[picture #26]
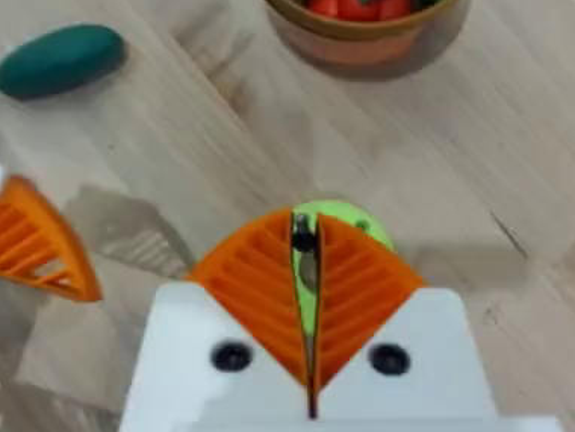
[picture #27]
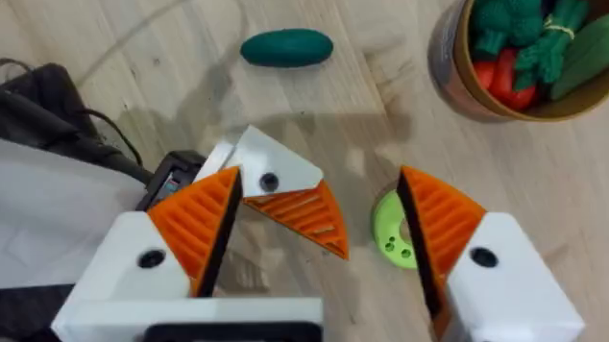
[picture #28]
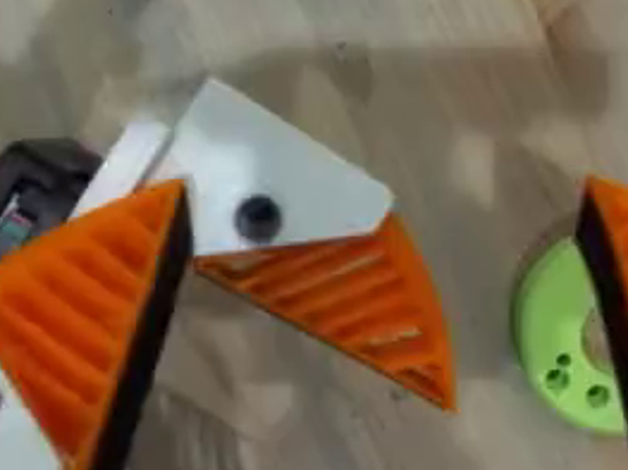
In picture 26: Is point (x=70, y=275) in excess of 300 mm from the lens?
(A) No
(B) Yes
A
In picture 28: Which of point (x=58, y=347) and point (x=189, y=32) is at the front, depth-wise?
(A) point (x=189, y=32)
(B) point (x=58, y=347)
B
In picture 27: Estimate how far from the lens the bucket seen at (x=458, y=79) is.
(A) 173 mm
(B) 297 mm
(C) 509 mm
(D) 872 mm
B
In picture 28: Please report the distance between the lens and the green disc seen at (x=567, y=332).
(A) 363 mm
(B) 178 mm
A
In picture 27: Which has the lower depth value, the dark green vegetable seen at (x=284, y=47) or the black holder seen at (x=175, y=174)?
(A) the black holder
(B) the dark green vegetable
A
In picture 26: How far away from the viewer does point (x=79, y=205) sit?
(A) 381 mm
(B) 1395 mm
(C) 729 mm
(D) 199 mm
A
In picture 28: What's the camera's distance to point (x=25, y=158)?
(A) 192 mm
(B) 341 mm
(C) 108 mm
A
